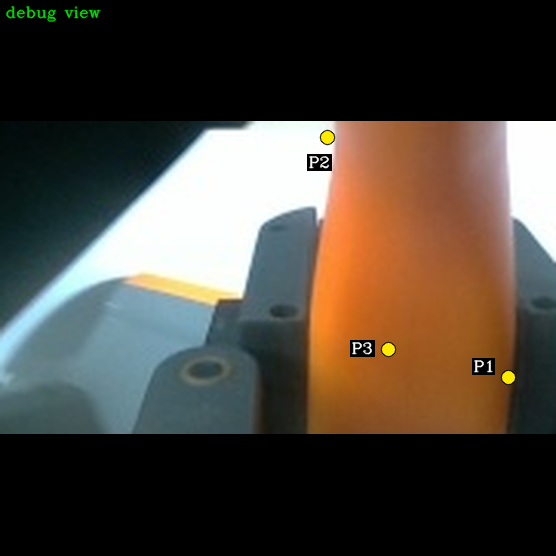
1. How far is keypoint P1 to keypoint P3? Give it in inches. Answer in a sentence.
The Euclidean distance from keypoint P1 to keypoint P3 measures 0.6in.
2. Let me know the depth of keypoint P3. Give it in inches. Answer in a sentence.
The distance between the camera and keypoint P3 comes out to 2.9in.
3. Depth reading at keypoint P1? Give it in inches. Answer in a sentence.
Relative to the camera, keypoint P1 sits at a depth of 3.0in.
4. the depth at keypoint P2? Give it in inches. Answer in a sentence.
From the viewpoint of this photo, keypoint P2 is 19.6in away.
